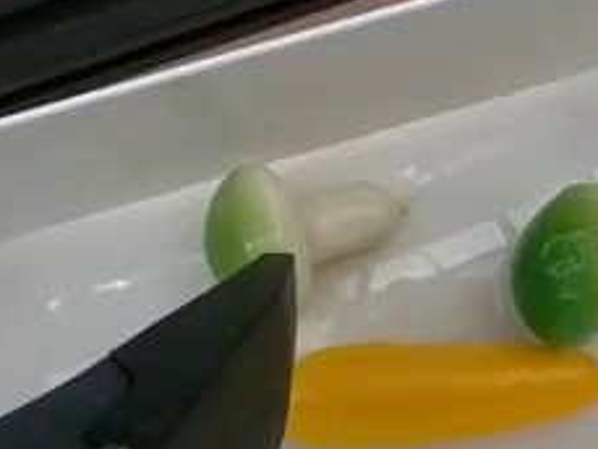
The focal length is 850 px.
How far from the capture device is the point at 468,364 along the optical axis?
0.154m

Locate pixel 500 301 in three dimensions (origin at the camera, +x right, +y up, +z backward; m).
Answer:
(0.040, -0.015, -0.168)

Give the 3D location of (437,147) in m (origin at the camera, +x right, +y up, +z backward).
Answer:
(0.029, 0.016, -0.172)

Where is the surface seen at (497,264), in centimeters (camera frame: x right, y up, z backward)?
(4.0, -0.8, -16.8)

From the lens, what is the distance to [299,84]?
0.458ft

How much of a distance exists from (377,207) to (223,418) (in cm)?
9.1

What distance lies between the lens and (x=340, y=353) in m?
0.162

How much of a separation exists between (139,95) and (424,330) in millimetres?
76

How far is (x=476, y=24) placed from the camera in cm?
13.4

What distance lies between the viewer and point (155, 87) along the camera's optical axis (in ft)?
0.414

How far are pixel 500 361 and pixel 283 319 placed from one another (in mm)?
64

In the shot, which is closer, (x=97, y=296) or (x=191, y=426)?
(x=191, y=426)

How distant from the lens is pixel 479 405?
15.2 centimetres

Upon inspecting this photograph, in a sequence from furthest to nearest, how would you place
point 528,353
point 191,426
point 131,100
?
point 528,353 → point 131,100 → point 191,426

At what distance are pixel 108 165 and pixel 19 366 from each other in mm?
51

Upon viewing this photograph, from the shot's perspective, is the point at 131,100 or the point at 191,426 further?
the point at 131,100

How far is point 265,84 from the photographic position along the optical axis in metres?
0.136

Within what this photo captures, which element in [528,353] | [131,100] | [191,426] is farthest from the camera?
[528,353]

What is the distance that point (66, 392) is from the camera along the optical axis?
73 mm

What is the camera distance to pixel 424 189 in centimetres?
17.2

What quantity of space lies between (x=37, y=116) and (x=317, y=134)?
58 millimetres

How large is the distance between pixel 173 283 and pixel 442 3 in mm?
85
